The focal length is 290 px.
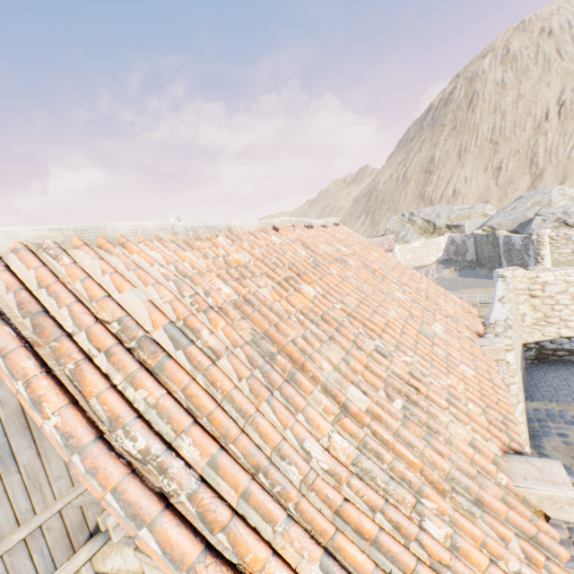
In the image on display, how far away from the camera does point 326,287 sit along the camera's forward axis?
3.91m

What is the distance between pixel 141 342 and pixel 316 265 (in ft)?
9.90

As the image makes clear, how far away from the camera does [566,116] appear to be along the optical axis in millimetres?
48656

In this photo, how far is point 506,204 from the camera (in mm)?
46125

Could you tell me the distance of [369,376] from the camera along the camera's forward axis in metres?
2.69

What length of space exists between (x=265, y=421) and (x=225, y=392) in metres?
0.30

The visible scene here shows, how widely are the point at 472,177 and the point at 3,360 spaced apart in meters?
69.2

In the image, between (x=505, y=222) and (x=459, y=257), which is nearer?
(x=505, y=222)

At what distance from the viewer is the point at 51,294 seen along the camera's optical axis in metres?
1.82

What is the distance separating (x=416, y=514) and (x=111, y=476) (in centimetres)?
171

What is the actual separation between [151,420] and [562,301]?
12.0 m

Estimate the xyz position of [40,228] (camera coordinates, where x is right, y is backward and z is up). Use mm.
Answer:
(-1836, -2141, 438)

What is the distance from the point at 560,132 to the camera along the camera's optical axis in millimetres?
47438

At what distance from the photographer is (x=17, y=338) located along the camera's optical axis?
1469 millimetres

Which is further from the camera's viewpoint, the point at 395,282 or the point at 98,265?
the point at 395,282

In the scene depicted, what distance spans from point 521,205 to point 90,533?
36424mm

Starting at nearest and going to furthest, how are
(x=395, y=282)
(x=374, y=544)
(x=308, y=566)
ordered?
(x=308, y=566) < (x=374, y=544) < (x=395, y=282)

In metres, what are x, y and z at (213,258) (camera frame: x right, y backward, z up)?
(-0.81, -3.15, 0.31)

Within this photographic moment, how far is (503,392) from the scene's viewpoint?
12.3 feet

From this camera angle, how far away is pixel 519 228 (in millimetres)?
26188

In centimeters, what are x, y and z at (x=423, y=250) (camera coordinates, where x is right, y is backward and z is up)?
(1707, -3581, 453)

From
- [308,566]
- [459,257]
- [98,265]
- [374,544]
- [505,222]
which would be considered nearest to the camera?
[308,566]
